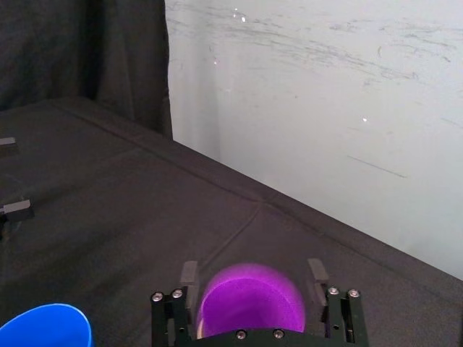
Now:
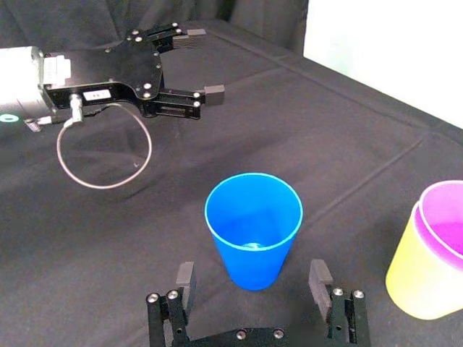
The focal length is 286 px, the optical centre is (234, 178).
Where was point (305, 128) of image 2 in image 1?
[153, 213]
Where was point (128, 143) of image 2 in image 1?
out of view
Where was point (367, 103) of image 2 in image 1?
[214, 180]
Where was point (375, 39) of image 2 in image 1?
[232, 111]
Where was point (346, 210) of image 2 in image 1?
hidden
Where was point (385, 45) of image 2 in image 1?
[241, 116]
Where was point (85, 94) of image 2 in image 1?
out of view
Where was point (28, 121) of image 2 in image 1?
out of view
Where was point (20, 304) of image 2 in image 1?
out of view
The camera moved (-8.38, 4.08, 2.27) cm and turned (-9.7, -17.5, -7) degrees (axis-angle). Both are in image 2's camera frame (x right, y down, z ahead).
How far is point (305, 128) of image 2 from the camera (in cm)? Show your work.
Same point in image 1: (153, 213)
Lens distortion: small
Corrected for the turn = (153, 213) rotated by (9.7, 17.5, 7) degrees = (242, 159)
Parallax in x = 242 - 305 = -63 px
Pixels from centre = 242 - 234 = 8 px
Depth = (focal length * move right - pixels from centre * move ahead) / parallax = (286 * (-8.38) - 8 * 2.27) / (-63) = (-2396.68 - 18.16) / (-63) = -2414.84 / (-63) = 38.3 cm
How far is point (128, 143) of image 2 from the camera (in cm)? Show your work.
Same point in image 1: out of view, so can't triangulate
Estimated depth: about 37.4 cm
